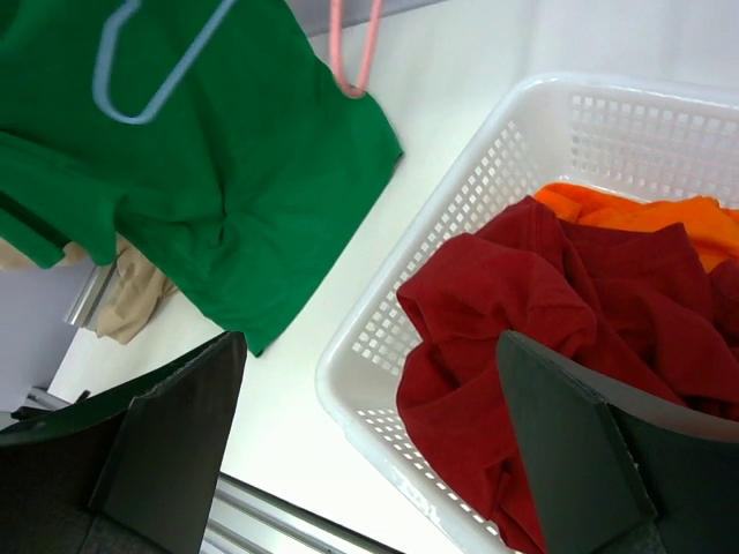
Is the white basket near (462, 173) out past 90 centimetres from the camera? Return a boolean. -> False
How far is the white basket near (462, 173) located from the red garment near (490, 291), in cm? Round it. -> 17
Now find how far the spot at pixel (577, 36) is from the spot at pixel (470, 173). (Unit: cm) Round it. -> 28
distance from the spot at pixel (198, 405) to the spot at pixel (708, 349), in cm? Round it. -> 25
Depth to the red garment near (490, 291), please. (Unit: cm) Round it. -> 26
Quick check: how far is the spot at pixel (440, 244) from the spot at pixel (152, 161), in cm? Round it. -> 39
